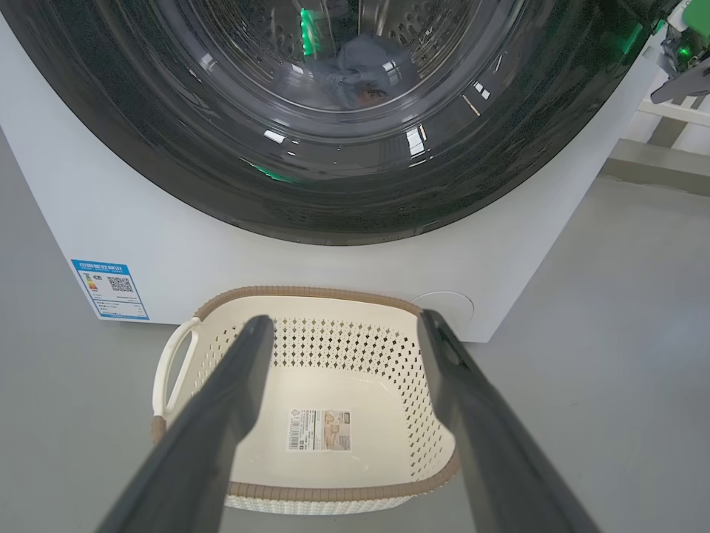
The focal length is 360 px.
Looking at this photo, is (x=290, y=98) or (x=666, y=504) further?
(x=666, y=504)

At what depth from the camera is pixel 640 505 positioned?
0.427m

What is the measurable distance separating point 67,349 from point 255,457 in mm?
296

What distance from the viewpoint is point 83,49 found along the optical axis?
0.244 meters

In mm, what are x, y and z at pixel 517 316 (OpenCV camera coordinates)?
(287, 90, 639)

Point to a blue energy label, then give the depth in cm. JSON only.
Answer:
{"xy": [108, 288], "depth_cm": 44.1}

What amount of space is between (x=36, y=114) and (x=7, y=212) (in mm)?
465

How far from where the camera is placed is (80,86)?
0.839 feet

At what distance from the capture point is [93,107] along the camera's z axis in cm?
26.7

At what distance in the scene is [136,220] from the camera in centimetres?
37.1

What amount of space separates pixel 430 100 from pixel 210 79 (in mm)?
191

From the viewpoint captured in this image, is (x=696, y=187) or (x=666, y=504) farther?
(x=696, y=187)

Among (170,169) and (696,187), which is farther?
(696,187)

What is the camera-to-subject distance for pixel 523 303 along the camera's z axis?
0.665 meters

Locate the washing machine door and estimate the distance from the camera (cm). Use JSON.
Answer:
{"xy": [178, 170], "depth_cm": 30.3}

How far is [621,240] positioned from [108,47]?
107.8 cm

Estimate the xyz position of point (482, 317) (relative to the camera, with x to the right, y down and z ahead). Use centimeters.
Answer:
(18.1, 7.3, 51.3)

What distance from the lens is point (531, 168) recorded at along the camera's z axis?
309 millimetres

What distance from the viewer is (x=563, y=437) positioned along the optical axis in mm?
479
